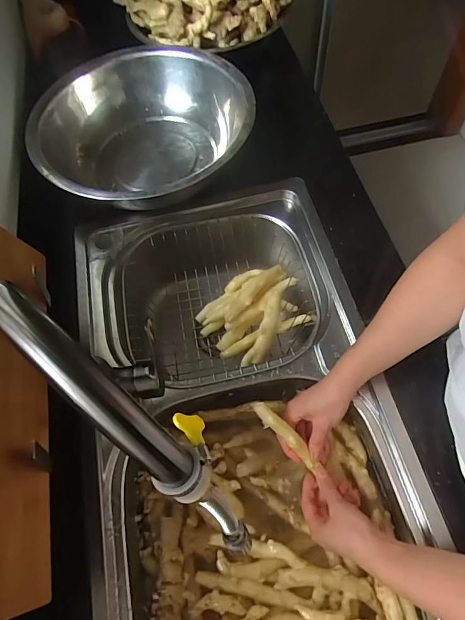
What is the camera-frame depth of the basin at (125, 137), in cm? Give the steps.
Opposite edges: (25, 127), (253, 127)
Real size parallel to the image plane: about 40.7 cm
Size in the image = 253 - 25 = 228 px
Focal length: about 400 px
Depth = focal length * real size / size in the image = 400 * 40.7 / 228 = 71.4 cm
